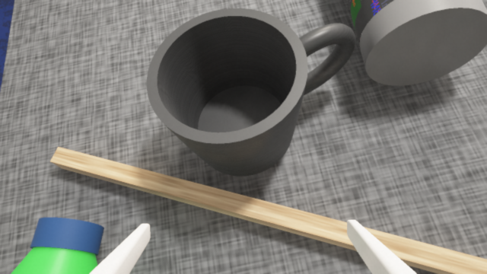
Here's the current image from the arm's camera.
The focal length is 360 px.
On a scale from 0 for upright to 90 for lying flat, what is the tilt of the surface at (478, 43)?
Approximately 0°
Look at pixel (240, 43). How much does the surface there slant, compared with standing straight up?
Approximately 6°
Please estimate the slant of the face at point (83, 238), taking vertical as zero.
Approximately 32°
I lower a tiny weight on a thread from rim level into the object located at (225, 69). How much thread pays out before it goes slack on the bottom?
Approximately 52 mm
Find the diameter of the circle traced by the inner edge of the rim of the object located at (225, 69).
Approximately 63 mm
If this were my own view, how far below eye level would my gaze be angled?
Approximately 63°
